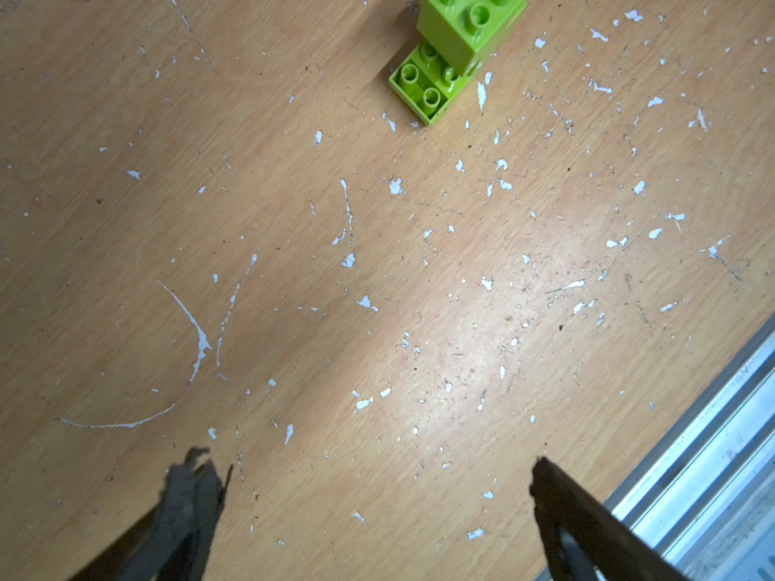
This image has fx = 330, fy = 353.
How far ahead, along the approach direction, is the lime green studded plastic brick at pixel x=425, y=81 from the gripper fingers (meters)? 0.146 m
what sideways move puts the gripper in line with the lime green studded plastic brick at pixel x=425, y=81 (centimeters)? 3.0 cm to the right
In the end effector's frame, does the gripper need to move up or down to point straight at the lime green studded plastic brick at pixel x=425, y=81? up
